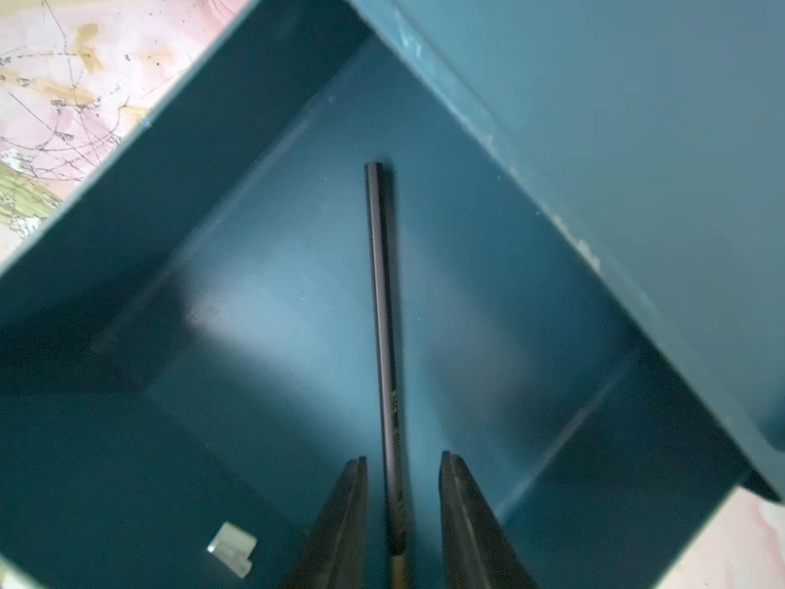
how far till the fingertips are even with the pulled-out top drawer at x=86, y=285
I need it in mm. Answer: About 30 millimetres
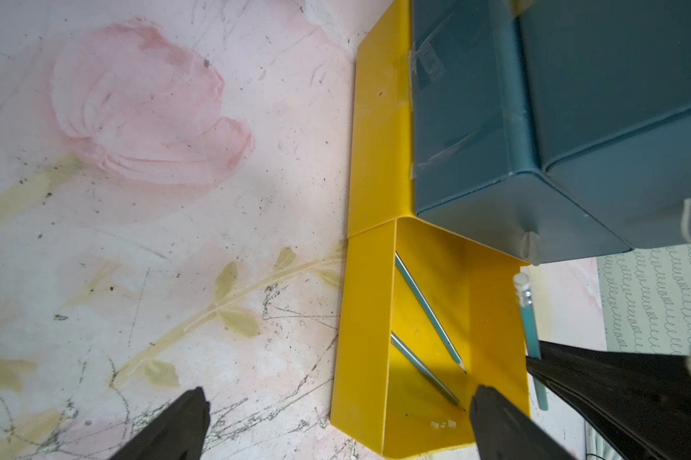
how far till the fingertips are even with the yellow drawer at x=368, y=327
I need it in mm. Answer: About 90 millimetres
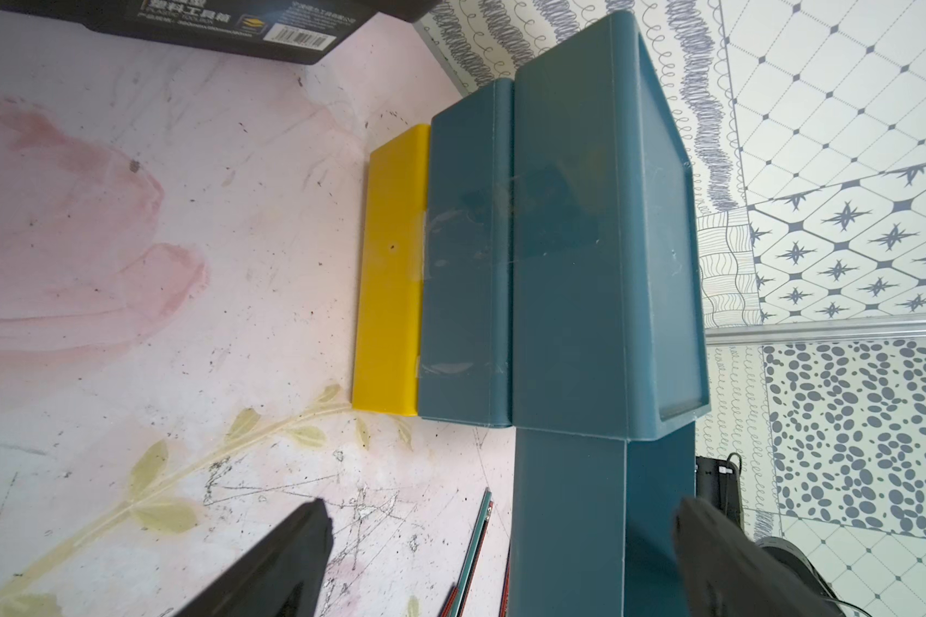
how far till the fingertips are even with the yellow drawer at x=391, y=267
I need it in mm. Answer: About 194 millimetres
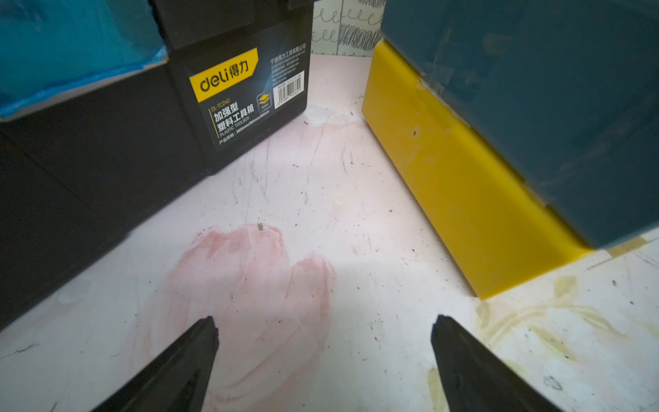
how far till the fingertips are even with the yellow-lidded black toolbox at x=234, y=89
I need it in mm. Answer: About 120 millimetres
